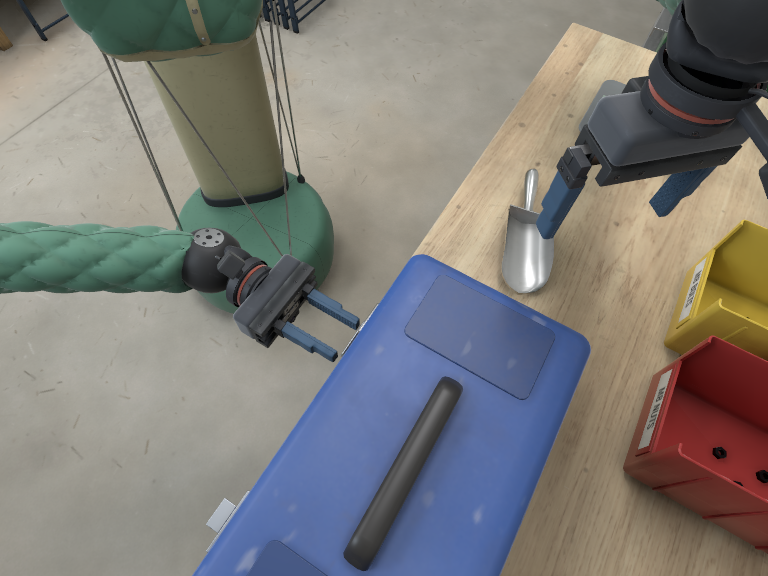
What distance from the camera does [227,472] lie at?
1390mm

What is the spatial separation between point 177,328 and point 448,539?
1.447 m

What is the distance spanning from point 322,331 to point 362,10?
1.871 m

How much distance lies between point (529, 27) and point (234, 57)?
1956 millimetres

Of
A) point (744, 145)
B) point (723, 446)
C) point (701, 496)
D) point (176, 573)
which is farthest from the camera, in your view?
point (176, 573)

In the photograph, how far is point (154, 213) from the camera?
6.010 ft

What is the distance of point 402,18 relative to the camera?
8.219 ft

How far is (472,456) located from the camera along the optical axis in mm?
399

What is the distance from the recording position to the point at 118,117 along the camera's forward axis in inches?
81.69

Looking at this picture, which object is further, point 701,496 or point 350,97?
point 350,97

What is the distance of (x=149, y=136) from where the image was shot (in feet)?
6.650

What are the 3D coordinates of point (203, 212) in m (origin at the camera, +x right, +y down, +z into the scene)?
(-0.601, -0.251, 1.572)

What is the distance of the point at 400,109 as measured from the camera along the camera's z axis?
85.28 inches

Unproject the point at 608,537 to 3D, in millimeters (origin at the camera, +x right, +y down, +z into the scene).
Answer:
(254, 283, 535)

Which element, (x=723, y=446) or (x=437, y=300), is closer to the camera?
(x=437, y=300)

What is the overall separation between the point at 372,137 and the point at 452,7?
1.085 meters

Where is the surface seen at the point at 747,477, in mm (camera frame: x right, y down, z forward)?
(437, 228, 568)

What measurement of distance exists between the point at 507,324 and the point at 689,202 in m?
0.532

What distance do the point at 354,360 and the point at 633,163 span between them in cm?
27.7

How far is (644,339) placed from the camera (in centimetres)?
65.6

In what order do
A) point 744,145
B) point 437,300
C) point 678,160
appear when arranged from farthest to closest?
point 744,145 > point 437,300 > point 678,160

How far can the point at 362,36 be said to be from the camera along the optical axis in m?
2.418

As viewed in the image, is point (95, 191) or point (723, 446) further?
point (95, 191)
